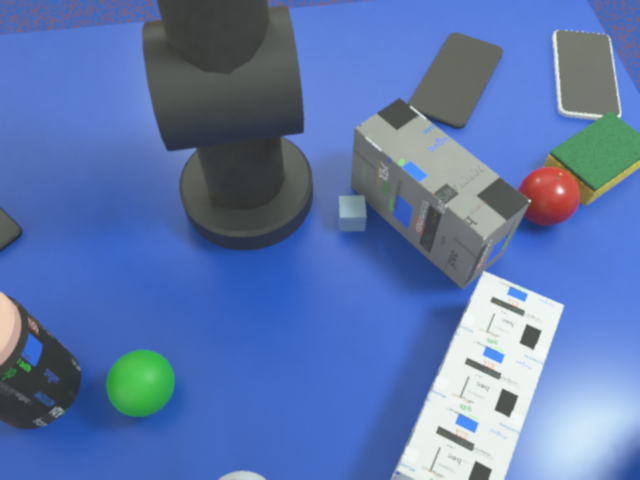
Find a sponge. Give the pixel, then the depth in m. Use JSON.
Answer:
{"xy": [598, 156], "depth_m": 0.638}

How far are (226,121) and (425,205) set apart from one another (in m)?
0.200

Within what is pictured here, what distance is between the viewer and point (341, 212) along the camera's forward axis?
0.611m

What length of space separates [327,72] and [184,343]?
38.7 centimetres

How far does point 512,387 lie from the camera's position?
1.556ft

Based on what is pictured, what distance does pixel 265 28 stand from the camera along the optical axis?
0.457m

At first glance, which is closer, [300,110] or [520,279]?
[300,110]

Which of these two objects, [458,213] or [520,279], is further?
[520,279]

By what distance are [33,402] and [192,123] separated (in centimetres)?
25.9

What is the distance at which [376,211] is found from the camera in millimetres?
644

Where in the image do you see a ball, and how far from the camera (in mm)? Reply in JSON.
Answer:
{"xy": [140, 383], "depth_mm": 493}

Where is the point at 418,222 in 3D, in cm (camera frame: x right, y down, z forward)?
(9.7, -1.7, 58.4)

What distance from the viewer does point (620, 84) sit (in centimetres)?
73.8

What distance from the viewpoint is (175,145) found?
0.491 metres

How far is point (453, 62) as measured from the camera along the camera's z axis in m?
0.749

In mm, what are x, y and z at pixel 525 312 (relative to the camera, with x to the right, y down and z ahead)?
(175, 62, 508)

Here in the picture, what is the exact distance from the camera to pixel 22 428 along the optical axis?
520mm

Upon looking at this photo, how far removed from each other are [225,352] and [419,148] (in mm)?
265

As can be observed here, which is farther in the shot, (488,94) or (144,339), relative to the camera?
(488,94)
